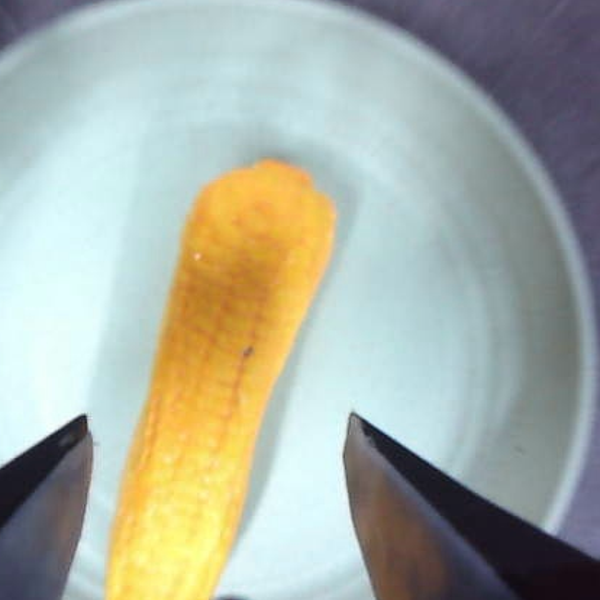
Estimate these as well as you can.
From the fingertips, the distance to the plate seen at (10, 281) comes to 9.6 cm.
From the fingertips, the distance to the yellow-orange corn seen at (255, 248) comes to 5.0 cm.
